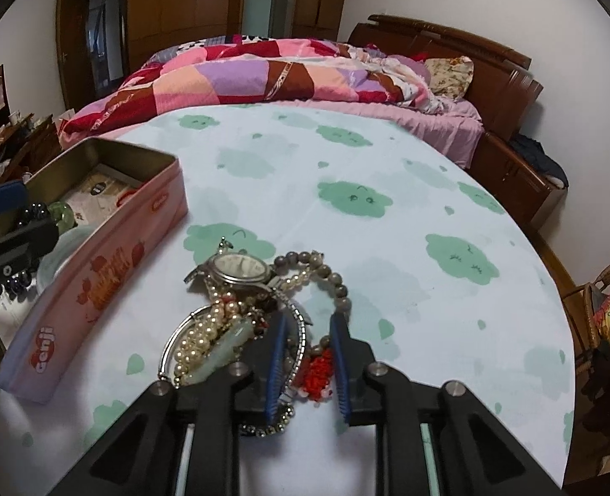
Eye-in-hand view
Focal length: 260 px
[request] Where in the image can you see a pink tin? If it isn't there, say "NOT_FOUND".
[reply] (102, 271)
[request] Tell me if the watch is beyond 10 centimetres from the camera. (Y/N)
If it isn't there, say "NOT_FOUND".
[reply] Y.
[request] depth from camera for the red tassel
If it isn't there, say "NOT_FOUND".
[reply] Around 11.7 centimetres.
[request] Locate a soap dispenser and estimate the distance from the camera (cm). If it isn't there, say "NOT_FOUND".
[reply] NOT_FOUND
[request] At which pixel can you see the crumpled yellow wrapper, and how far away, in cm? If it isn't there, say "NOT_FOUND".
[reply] NOT_FOUND
